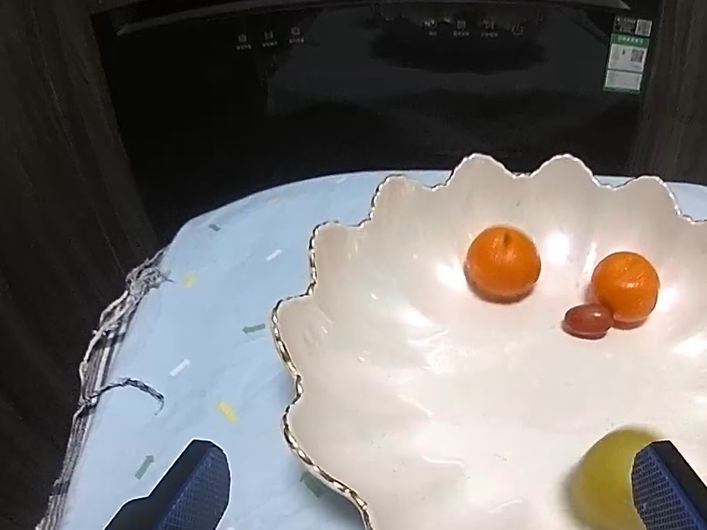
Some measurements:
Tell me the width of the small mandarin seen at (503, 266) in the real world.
It measures about 4.7cm.
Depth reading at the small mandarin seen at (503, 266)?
Roughly 30.3cm.
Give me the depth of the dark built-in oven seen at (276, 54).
I'd say 45.3cm.
